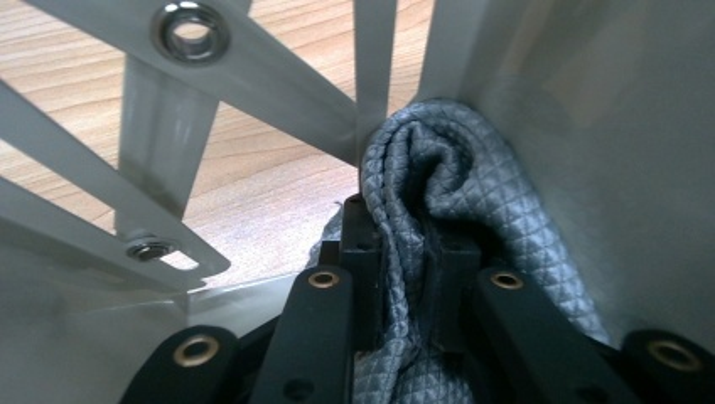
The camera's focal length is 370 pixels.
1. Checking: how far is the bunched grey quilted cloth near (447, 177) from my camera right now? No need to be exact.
4 in
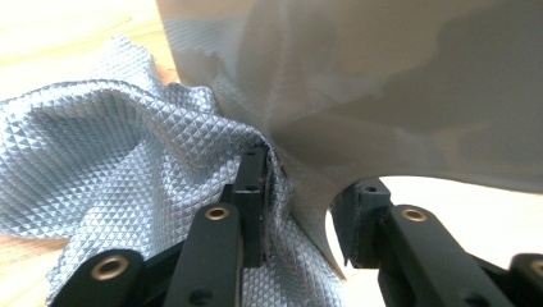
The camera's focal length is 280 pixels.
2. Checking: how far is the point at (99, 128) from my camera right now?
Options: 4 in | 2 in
4 in
